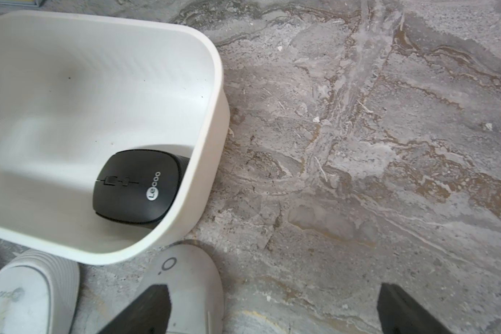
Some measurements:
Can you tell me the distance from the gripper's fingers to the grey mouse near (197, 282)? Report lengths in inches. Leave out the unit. 3.7
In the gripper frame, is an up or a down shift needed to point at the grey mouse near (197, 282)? down
